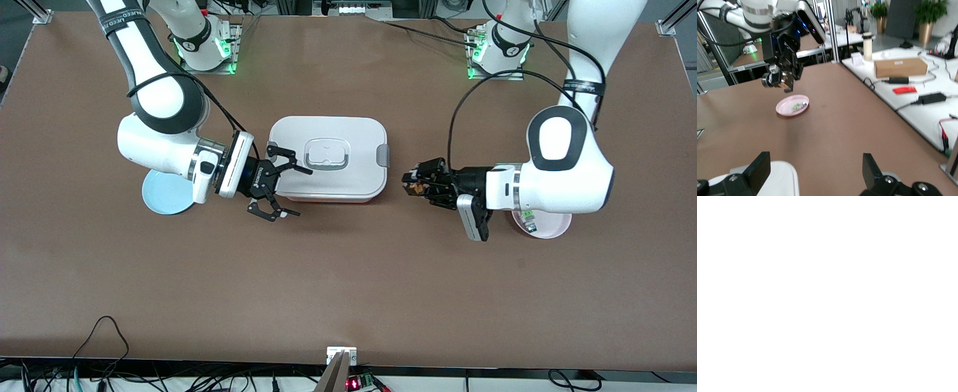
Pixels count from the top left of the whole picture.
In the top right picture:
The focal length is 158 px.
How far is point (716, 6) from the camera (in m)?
0.421
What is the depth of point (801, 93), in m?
1.007
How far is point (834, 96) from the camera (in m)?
0.910
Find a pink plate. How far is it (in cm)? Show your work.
Position in the image: (792, 105)
Edge pixels: (776, 110), (808, 100)
Apparent size = √((808 − 776)² + (110 − 100)²) = 34 px
Actual size ≈ 18.1 cm
Depth = focal length × actual size / apparent size = 158 × 18.1 / 34 = 84.1 cm
